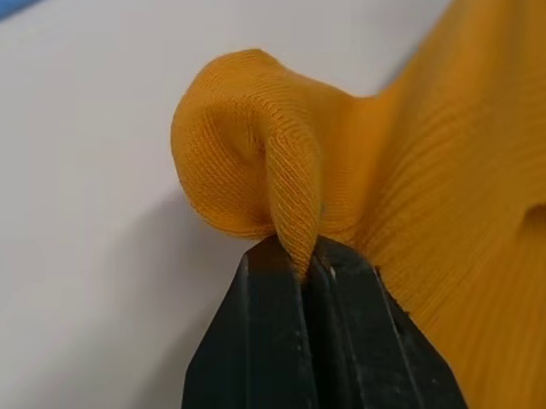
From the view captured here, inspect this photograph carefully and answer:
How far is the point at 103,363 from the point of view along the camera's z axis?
4.94 inches

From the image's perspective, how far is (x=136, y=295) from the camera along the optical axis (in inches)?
5.43

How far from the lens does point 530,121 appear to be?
0.140 m

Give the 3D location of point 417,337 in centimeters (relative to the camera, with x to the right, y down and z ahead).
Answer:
(1.8, 1.7, 6.9)

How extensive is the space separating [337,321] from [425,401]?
0.014 m

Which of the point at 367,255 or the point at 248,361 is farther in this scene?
the point at 367,255

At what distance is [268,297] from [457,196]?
0.181 feet

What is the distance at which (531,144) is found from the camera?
5.46 inches

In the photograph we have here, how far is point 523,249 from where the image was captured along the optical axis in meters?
0.137

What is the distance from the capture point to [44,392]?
11.9 cm

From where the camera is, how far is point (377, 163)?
0.368 ft

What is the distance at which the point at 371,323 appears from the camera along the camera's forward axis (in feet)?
0.224

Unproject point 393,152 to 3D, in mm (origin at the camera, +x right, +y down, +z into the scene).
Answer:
(24, -11, 109)

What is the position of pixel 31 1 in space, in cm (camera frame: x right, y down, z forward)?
(-9.9, -8.3, 21.0)

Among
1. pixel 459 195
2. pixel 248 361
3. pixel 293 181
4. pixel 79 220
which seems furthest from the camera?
pixel 79 220

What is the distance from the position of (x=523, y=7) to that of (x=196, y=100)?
0.112 m

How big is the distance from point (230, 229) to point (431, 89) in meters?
0.054

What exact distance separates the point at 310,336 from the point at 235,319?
0.012 m

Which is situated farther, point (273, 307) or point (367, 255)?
point (367, 255)

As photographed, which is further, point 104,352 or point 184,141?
point 104,352

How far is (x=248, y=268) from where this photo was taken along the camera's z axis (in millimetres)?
77

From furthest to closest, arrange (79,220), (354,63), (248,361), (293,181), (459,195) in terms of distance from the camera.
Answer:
1. (354,63)
2. (79,220)
3. (459,195)
4. (293,181)
5. (248,361)
